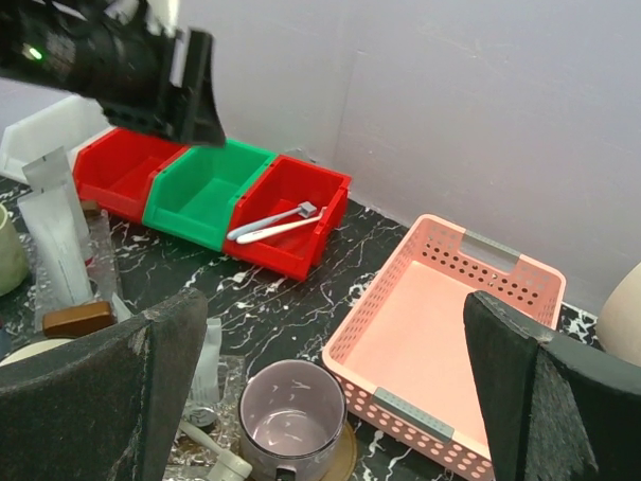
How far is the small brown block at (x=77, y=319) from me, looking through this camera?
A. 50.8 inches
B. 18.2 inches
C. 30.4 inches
B.

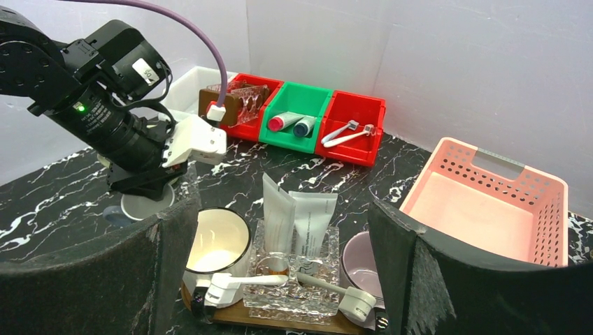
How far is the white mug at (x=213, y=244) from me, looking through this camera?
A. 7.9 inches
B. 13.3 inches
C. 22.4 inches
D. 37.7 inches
B.

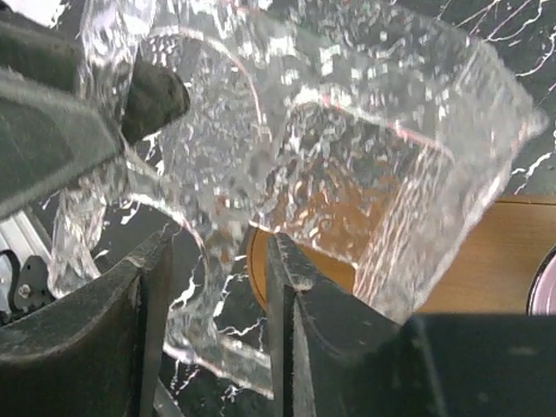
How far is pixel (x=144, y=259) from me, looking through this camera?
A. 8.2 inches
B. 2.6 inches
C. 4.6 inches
C.

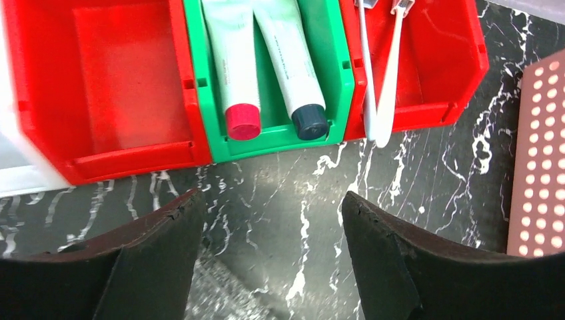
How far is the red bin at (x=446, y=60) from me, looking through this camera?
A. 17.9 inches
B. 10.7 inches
B.

